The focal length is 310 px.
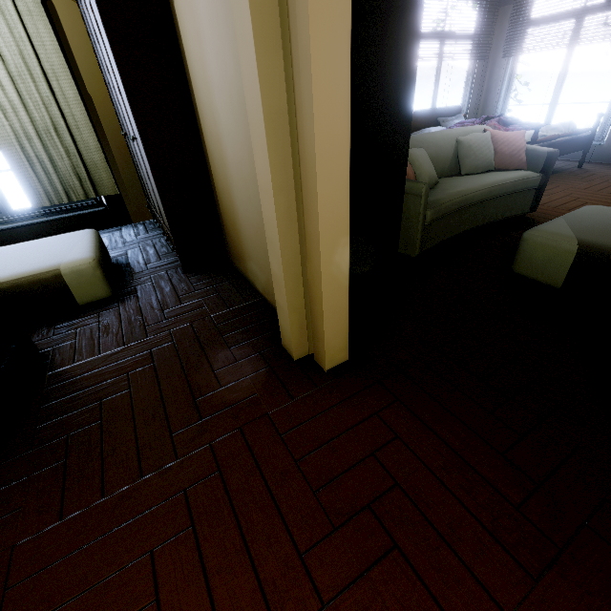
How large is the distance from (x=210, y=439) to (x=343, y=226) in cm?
111

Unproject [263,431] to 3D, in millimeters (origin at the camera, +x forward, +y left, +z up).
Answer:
(1396, 194, -578)

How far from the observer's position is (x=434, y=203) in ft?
8.14

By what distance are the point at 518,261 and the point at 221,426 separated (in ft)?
7.56

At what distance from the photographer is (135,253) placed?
3.31 meters

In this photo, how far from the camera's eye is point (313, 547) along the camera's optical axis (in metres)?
1.02

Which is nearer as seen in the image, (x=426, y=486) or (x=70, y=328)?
(x=426, y=486)

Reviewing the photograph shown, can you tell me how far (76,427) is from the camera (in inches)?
58.7

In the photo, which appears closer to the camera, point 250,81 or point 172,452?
point 250,81

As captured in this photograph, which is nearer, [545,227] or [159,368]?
[159,368]

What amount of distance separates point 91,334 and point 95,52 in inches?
125

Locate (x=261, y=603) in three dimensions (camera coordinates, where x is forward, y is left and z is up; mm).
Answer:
(917, 133, -895)

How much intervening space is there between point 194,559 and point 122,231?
4.00m

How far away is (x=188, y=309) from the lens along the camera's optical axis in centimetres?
230

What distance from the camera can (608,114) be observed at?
4816mm

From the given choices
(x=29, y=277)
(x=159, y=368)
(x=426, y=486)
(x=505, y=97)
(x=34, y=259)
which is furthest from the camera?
(x=505, y=97)

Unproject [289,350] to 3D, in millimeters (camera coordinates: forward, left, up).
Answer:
(1775, 92, -264)

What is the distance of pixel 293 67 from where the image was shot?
1.02 m

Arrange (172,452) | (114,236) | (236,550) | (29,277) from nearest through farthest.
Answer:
(236,550), (172,452), (29,277), (114,236)

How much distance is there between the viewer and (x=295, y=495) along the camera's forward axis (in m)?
1.16

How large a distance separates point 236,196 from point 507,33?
7.06 metres

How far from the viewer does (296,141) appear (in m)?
1.19

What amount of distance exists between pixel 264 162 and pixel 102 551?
1.53 metres
